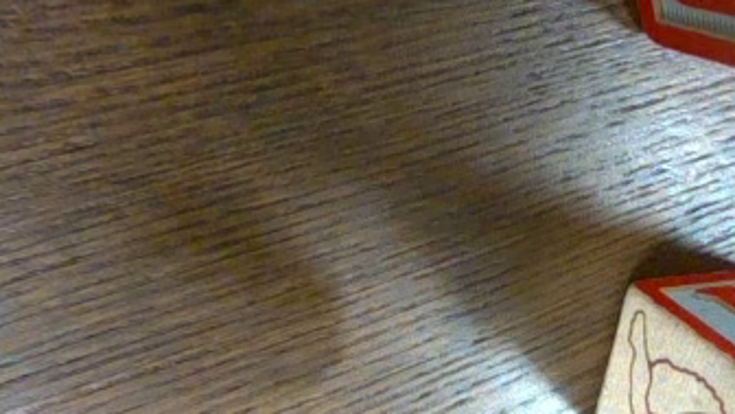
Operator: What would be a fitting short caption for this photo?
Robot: Blocks on a wood-grain surface
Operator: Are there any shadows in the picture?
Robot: Yes, there are
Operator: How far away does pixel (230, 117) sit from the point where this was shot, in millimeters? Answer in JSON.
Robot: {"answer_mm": 87}
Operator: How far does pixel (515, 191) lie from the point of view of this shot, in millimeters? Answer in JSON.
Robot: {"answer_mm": 103}
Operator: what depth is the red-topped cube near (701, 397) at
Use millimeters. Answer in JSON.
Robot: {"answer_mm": 101}
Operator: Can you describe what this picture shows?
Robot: A wood-grain surface with shadows and bright reflections across it, with parts of two red-edged blocks showing at the right side.
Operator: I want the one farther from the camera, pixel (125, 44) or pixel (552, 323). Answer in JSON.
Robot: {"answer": "pixel (552, 323)"}
